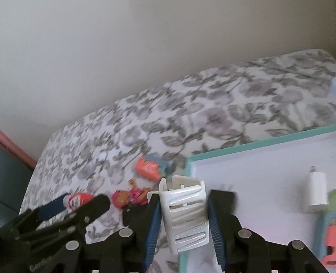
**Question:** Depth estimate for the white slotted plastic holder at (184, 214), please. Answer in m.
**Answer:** 0.105 m

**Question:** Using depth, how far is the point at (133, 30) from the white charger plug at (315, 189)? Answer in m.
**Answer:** 0.555 m

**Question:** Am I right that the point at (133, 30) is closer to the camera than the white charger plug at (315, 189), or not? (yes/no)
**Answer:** no

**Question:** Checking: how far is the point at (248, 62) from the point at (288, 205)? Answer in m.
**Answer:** 0.374 m

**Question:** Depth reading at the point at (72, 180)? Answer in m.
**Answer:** 0.462 m

